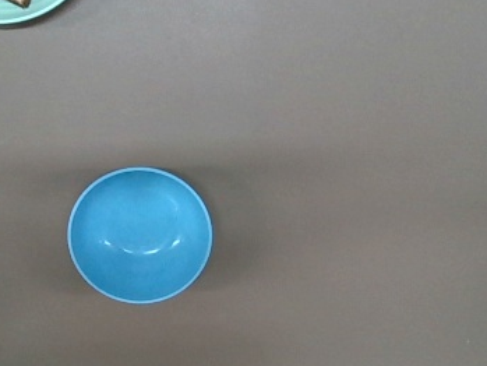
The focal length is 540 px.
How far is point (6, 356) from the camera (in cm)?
58.7
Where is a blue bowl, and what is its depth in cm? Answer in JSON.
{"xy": [141, 235], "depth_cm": 55.0}
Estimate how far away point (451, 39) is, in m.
0.520
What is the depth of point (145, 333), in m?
0.586
